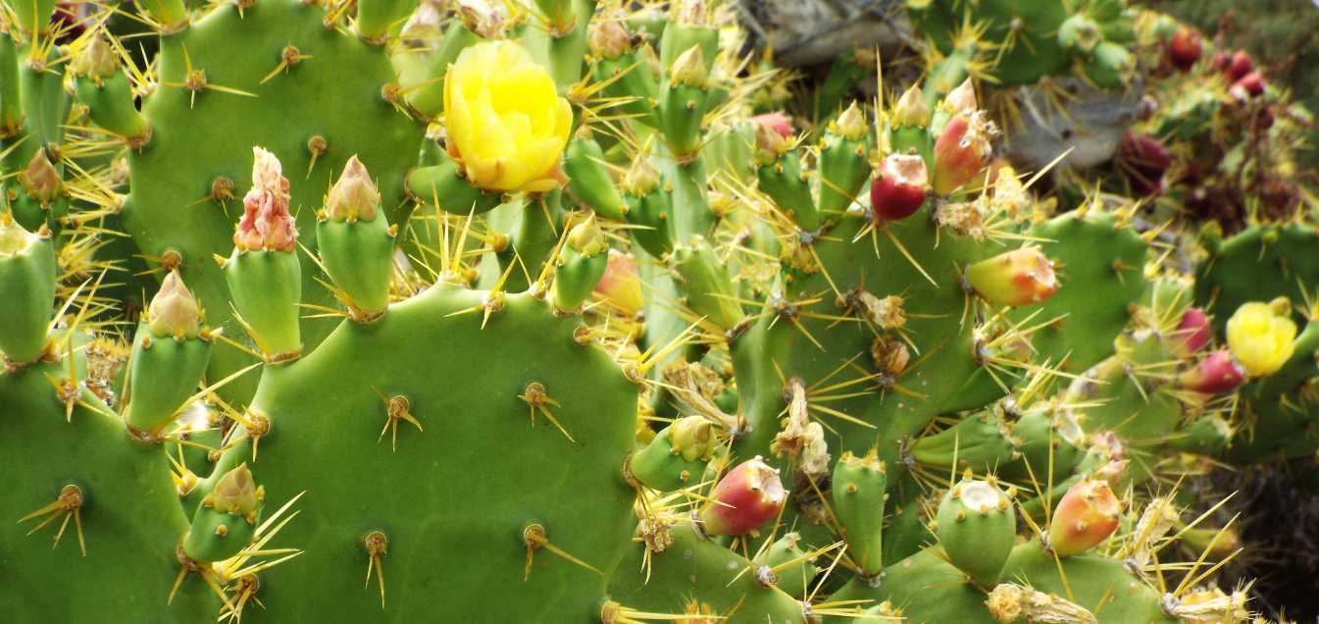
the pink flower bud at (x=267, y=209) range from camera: 65 cm
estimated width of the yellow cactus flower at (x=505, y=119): 5 cm
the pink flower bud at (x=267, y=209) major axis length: 3 cm
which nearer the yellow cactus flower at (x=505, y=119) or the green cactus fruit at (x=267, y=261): the green cactus fruit
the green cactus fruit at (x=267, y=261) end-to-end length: 7 cm
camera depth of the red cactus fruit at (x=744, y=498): 75 cm
